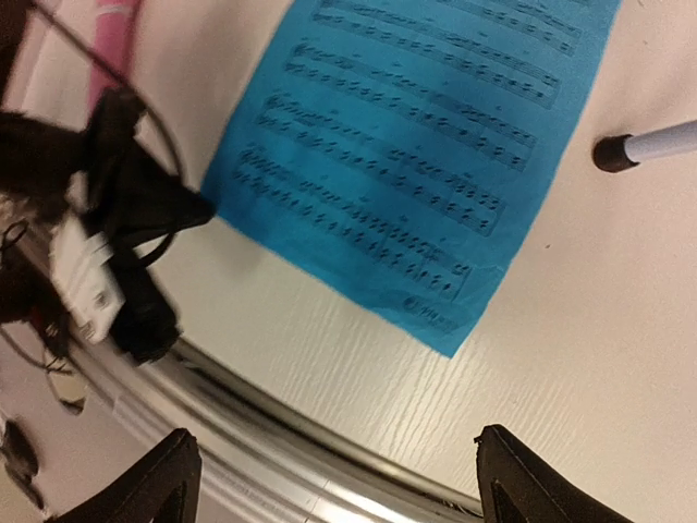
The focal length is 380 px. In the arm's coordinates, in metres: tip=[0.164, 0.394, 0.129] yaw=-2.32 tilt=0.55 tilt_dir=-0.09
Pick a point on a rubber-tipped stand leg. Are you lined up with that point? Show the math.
Rubber-tipped stand leg: at (615, 151)
Spot straight below the gripper: (416, 341)
Gap right in the image ~ 0.113 m
Gap up in the image ~ 0.104 m
Image right, in the arm's axes = (cos(yaw), sin(yaw)) = (cos(-2.32), sin(-2.32)) = (-0.681, -0.732)
Image up, in the arm's axes = (-sin(yaw), cos(yaw)) = (0.732, -0.681)
Move = gap right * image right + gap up * image up = 0.113 * (-0.681, -0.732) + 0.104 * (0.732, -0.681) = (-0.001, -0.154) m
New position = tip + move = (0.164, 0.394) + (-0.001, -0.154) = (0.163, 0.240) m
Length of the move = sqrt((-0.001)**2 + (-0.154)**2) = 0.154 m
Lined up (within 0.02 m)? 0.154 >= 0.02, so no
